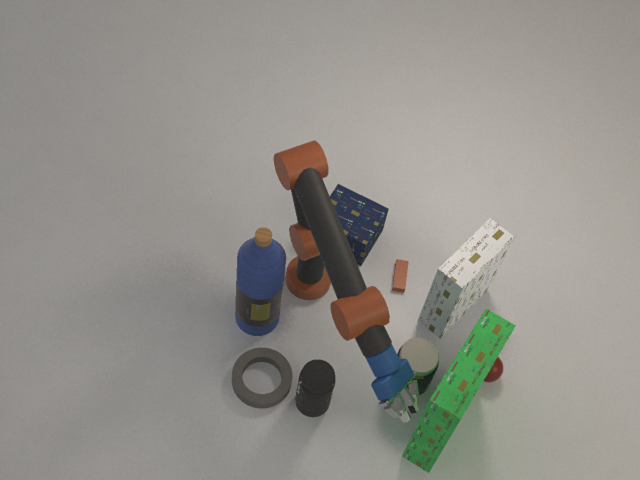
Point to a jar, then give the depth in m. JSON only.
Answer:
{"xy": [315, 388], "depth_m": 1.721}

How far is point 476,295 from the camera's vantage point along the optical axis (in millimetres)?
1938

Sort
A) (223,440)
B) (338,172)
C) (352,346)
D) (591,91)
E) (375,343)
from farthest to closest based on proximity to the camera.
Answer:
(591,91), (338,172), (352,346), (223,440), (375,343)

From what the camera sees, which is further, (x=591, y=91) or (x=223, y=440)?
(x=591, y=91)

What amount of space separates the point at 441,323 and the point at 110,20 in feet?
3.548

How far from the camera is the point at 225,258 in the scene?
1991 mm

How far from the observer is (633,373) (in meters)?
1.939

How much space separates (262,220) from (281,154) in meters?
0.335

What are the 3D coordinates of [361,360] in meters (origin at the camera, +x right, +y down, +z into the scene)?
(0.081, 0.236, 1.900)

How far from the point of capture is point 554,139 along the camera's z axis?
7.325ft

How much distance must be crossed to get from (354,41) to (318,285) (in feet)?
2.291

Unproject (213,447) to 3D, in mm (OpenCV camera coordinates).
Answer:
(-196, 382, 1783)

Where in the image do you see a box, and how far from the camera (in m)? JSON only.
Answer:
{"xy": [465, 277], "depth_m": 1.772}

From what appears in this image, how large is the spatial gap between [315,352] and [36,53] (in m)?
0.970

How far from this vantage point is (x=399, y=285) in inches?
77.87

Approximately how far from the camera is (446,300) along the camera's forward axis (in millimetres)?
1827

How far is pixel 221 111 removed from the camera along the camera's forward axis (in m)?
2.188

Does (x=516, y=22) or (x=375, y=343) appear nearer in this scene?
(x=375, y=343)

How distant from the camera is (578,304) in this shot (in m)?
2.010
